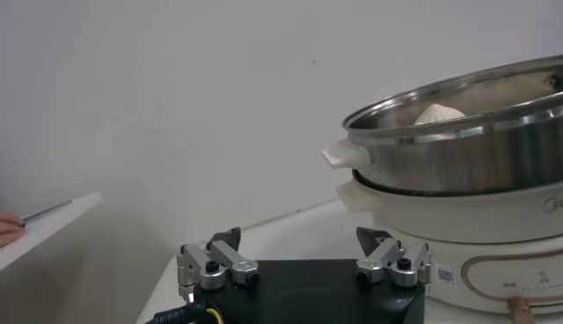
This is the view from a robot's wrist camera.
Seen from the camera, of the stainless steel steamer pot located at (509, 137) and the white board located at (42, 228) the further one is the white board.
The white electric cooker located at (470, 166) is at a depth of 10 inches.
